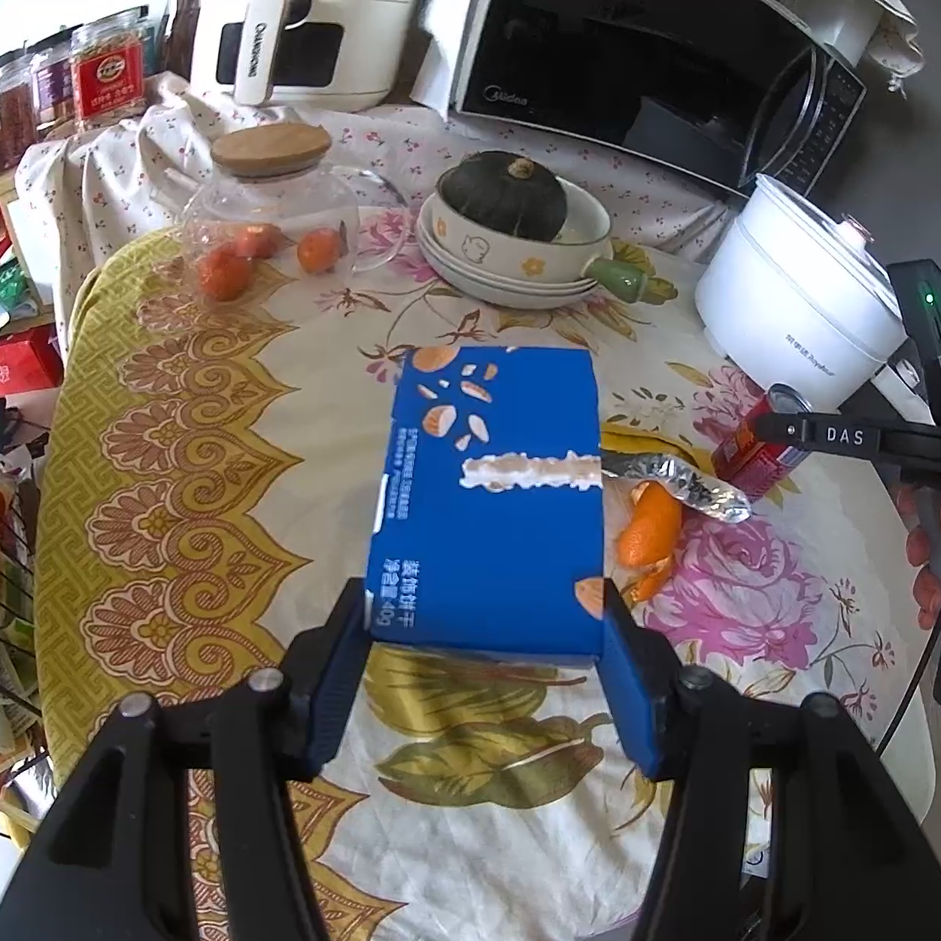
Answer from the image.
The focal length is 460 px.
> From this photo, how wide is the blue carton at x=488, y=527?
About 0.056 meters.
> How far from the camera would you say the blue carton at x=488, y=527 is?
About 0.110 meters.
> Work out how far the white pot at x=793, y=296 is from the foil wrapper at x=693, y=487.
About 0.234 meters.
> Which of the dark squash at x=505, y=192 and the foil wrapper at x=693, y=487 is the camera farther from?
The dark squash.
